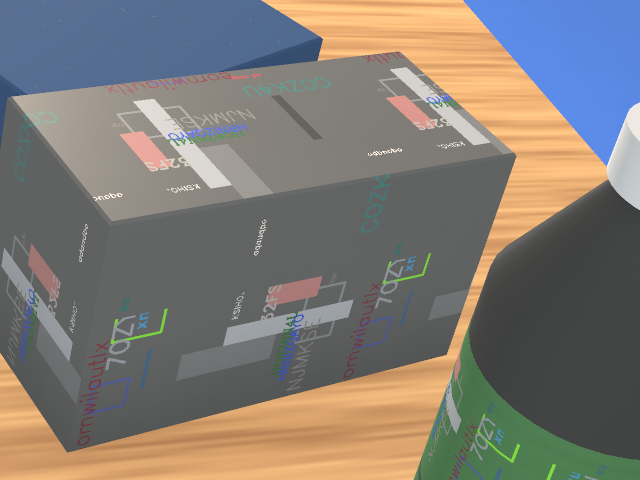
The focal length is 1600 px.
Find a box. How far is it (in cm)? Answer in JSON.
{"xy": [235, 237], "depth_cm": 42.2}
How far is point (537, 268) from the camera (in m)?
0.345
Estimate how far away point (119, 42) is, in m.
0.527
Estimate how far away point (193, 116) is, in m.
0.444
